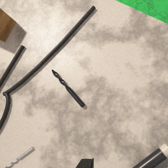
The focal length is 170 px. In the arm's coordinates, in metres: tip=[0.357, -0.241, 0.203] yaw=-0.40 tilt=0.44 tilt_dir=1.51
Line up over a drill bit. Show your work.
Drill bit: pixel (69, 89)
Where the gripper would land: (134, 143)
Gap right in the image ~ -0.090 m
Gap up in the image ~ 0.068 m
Image right, in the arm's axes = (cos(yaw), sin(yaw)) = (cos(-0.40), sin(-0.40)) = (0.921, -0.389)
Image up, in the arm's axes = (-sin(yaw), cos(yaw)) = (0.389, 0.921)
Move = gap right * image right + gap up * image up = -0.090 * (0.921, -0.389) + 0.068 * (0.389, 0.921) = (-0.056, 0.098) m
New position = tip + move = (0.357, -0.241) + (-0.056, 0.098) = (0.301, -0.143) m
Distance to move = sqrt((-0.056)**2 + 0.098**2) = 0.113 m
Already lined up (within 0.02 m)? 0.113 >= 0.02, so no
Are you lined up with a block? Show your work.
Block: pixel (1, 24)
Where the gripper would land: (134, 143)
Gap right in the image ~ -0.204 m
Gap up in the image ~ 0.171 m
Image right, in the arm's axes = (cos(yaw), sin(yaw)) = (cos(-0.40), sin(-0.40)) = (0.921, -0.389)
Image up, in the arm's axes = (-sin(yaw), cos(yaw)) = (0.389, 0.921)
Move = gap right * image right + gap up * image up = -0.204 * (0.921, -0.389) + 0.171 * (0.389, 0.921) = (-0.121, 0.237) m
New position = tip + move = (0.357, -0.241) + (-0.121, 0.237) = (0.236, -0.004) m
Distance to move = sqrt((-0.121)**2 + 0.237**2) = 0.266 m
Lined up (within 0.02 m)? 0.266 >= 0.02, so no
